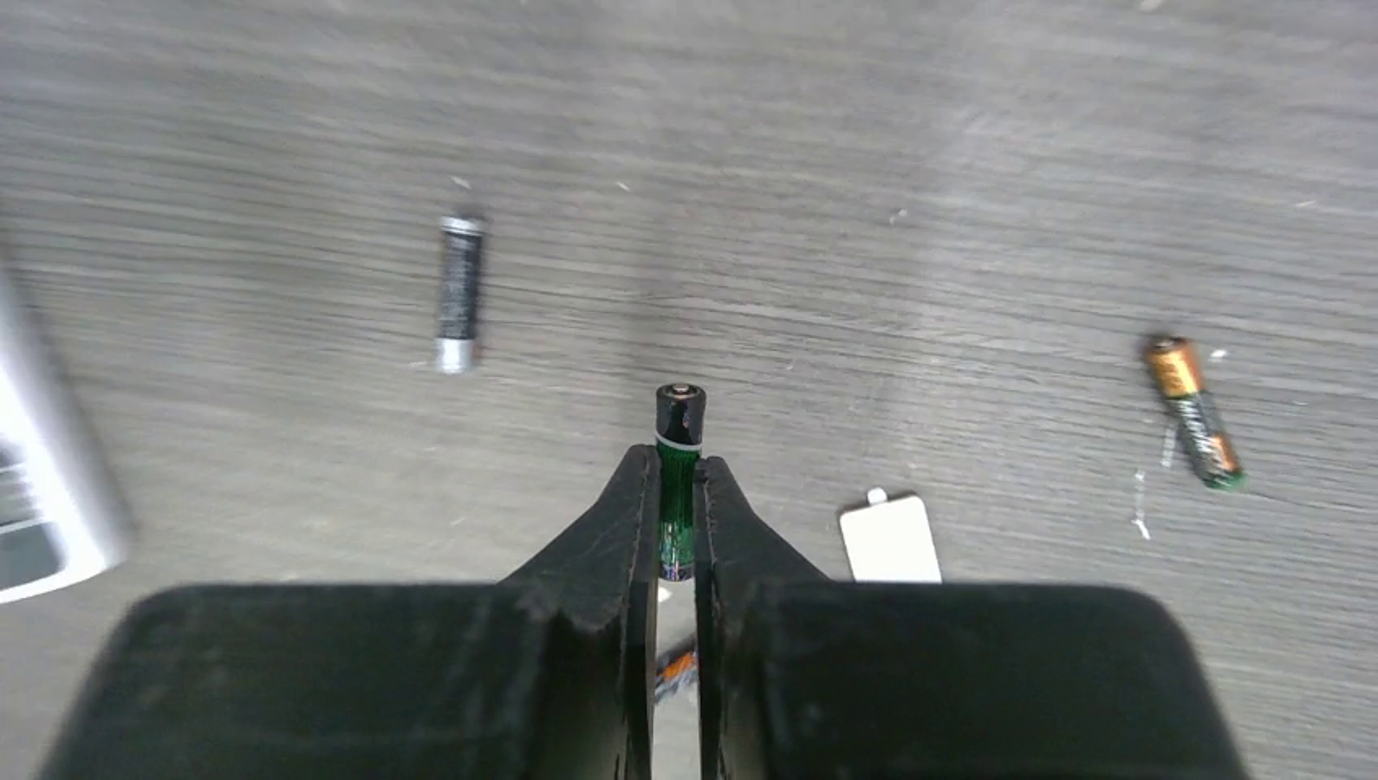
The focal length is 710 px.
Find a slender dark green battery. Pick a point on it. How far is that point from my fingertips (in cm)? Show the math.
Where the fingertips would meet: at (678, 471), depth: about 14.9 cm
Slender dark green battery: at (681, 398), depth: about 14.6 cm
Ahead = object depth - fingertip depth = 14.6 - 14.9 = -0.3 cm
Right of the fingertips: about 0.1 cm
Down from the fingertips: about -1.5 cm
Distance = sqrt(ahead^2 + right^2 + down^2) = sqrt((-0.3)^2 + 0.1^2 + (-1.5)^2) = 1.5 cm
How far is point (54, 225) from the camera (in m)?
0.20
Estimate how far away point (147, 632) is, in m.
0.03
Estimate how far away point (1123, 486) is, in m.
0.20
